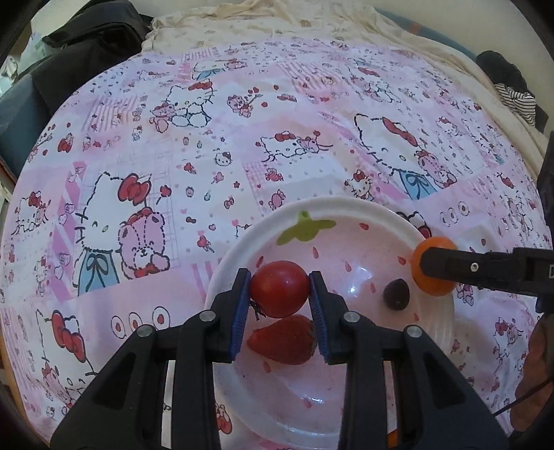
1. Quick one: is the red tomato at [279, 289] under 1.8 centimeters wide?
No
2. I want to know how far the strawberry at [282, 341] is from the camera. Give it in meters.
0.118 meters
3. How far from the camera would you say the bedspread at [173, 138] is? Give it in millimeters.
208 millimeters
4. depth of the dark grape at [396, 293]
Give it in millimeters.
145 millimeters
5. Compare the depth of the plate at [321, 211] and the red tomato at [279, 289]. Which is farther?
The plate
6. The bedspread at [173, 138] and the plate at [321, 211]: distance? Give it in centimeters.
18.1 centimeters
